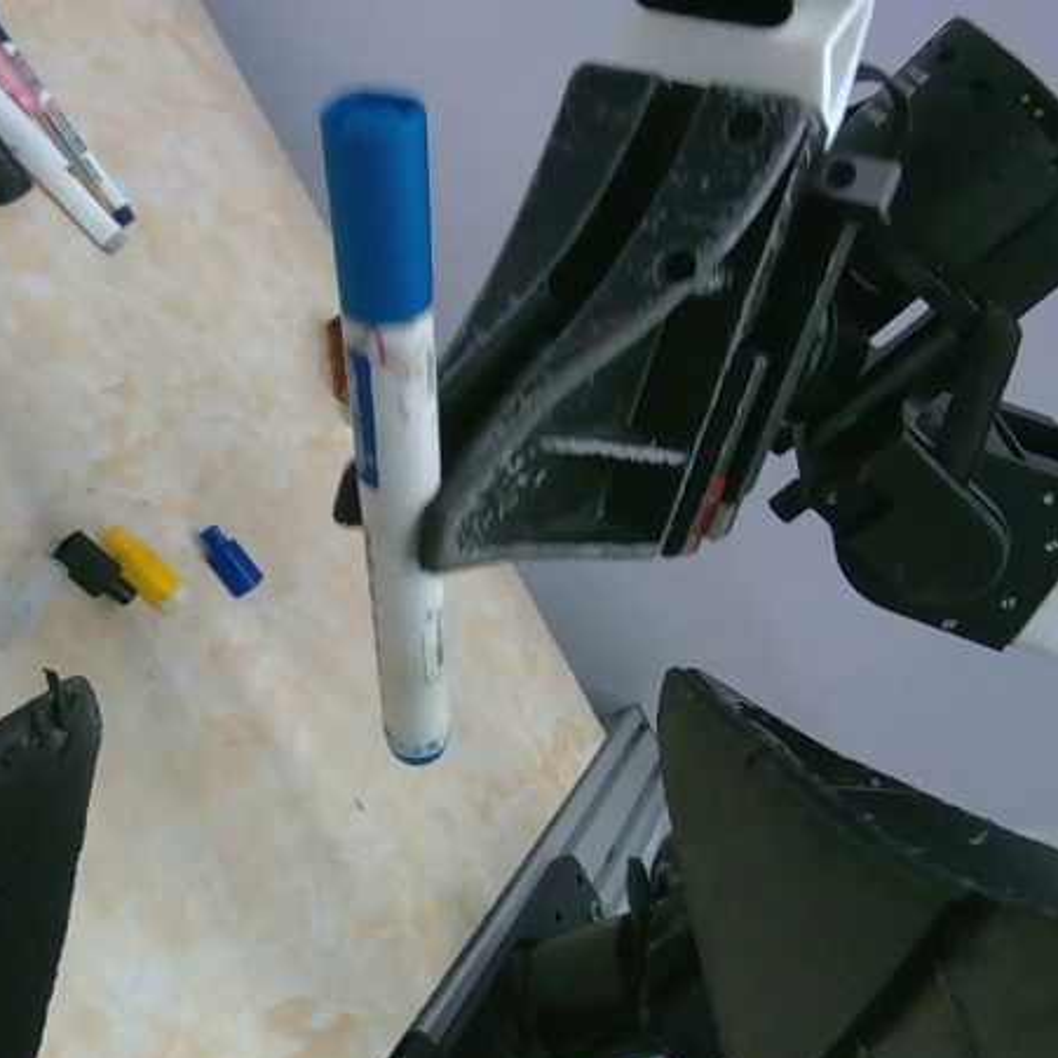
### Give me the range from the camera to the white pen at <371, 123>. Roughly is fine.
about 0.14 m

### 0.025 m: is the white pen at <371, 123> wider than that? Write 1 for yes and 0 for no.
0

